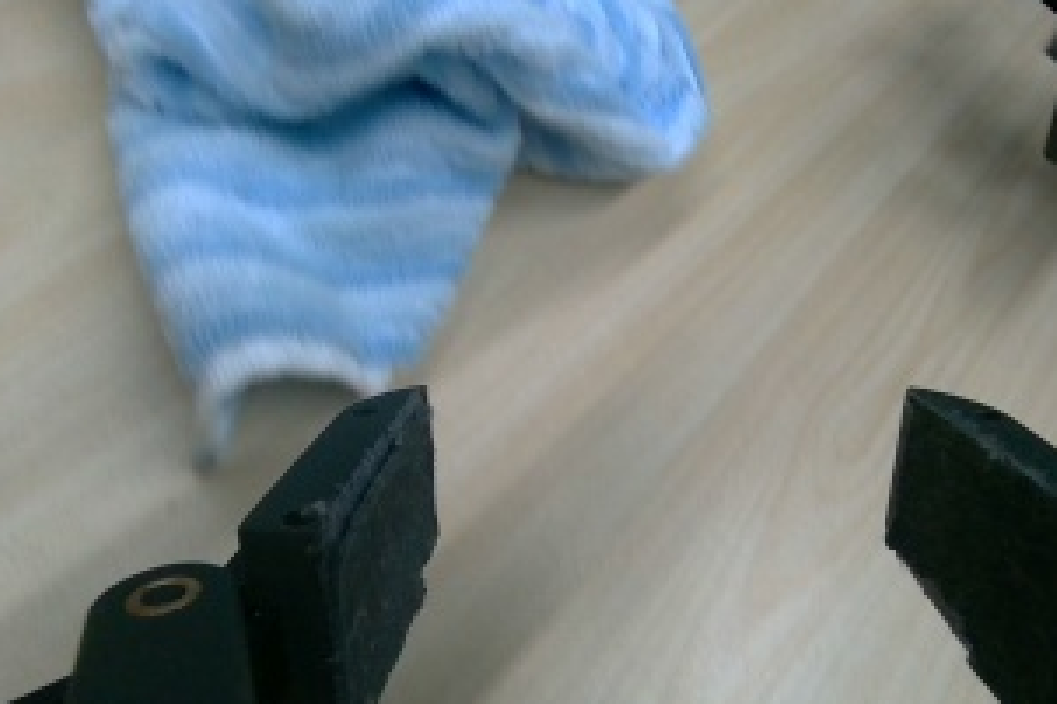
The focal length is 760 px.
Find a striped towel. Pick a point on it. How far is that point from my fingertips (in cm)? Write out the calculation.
Where the fingertips would meet: at (663, 443), depth ≈ 11.4 cm
Striped towel: at (362, 166), depth ≈ 17.2 cm
Forward = object depth − fingertip depth = 17.2 − 11.4 = 5.8 cm
Right of the fingertips ≈ -6.3 cm
Down from the fingertips ≈ -5.9 cm
Straight-line distance = √(forward² + right² + down²) = √(5.8² + (-6.3)² + (-5.9)²) = 10.4 cm
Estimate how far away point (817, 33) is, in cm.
29.0
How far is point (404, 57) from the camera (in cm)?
15.7
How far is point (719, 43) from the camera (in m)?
0.27
